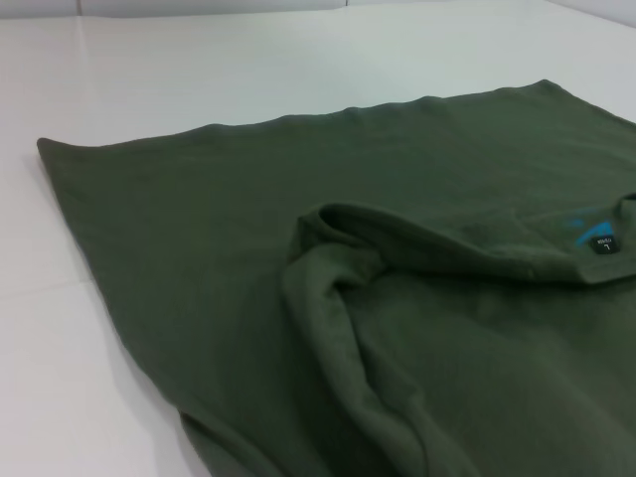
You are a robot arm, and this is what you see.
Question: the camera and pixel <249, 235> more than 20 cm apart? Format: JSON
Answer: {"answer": true}

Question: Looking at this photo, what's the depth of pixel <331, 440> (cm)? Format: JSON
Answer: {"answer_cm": 24.8}

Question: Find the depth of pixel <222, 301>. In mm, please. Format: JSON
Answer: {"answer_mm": 321}

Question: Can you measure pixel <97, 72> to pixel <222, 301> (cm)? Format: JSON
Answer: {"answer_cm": 40.3}

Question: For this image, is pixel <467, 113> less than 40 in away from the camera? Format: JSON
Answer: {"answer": true}

